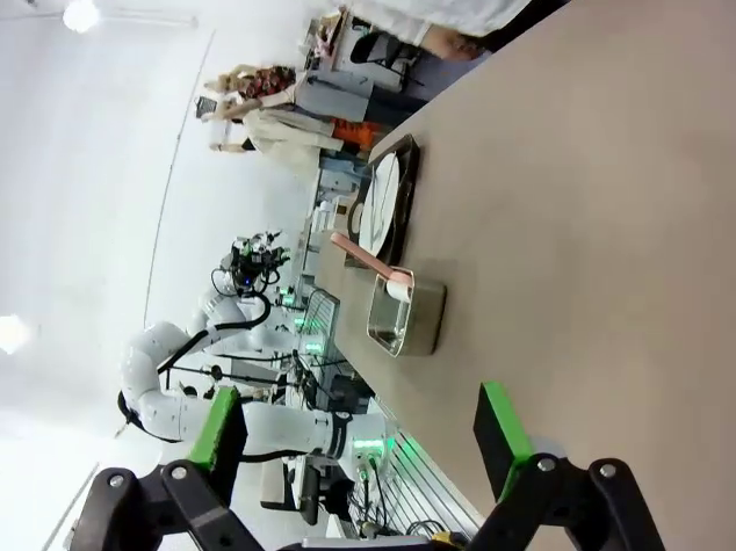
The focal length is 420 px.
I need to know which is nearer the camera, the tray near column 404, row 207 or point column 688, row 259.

Point column 688, row 259

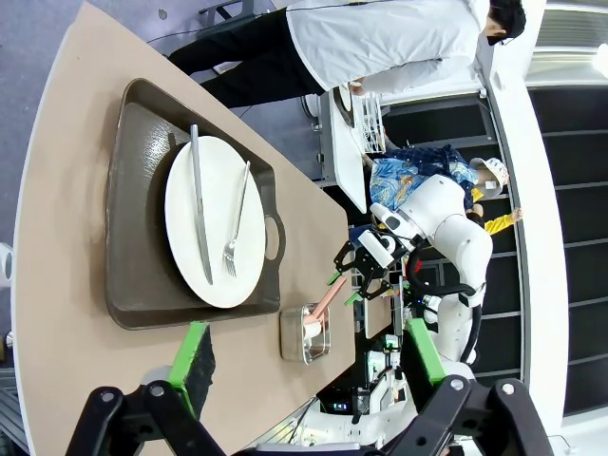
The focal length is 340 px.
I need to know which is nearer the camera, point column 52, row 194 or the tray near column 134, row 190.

Point column 52, row 194

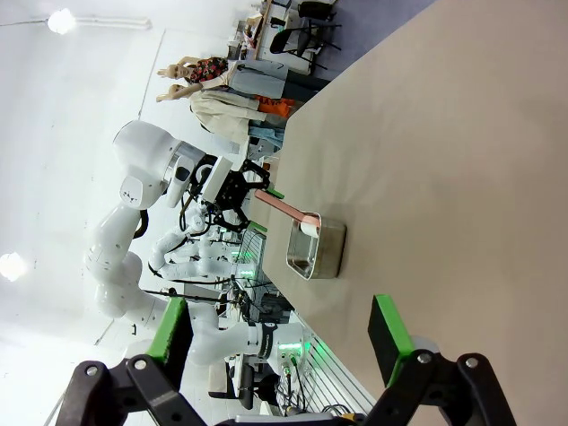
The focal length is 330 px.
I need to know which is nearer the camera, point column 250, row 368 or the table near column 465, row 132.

The table near column 465, row 132

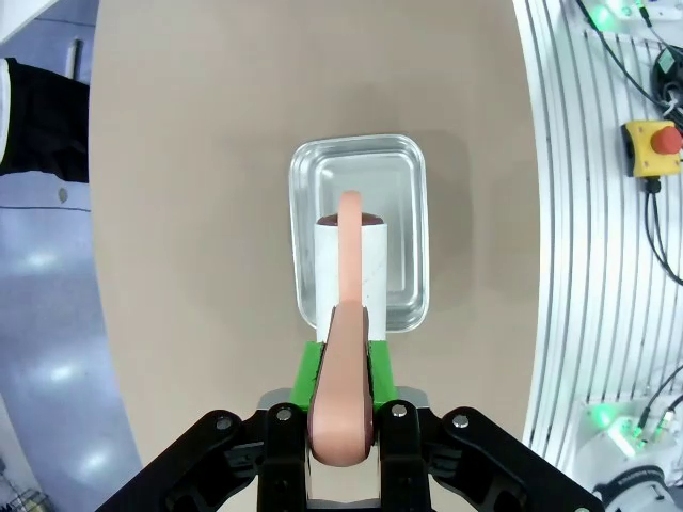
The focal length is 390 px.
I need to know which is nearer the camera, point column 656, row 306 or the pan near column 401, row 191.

The pan near column 401, row 191

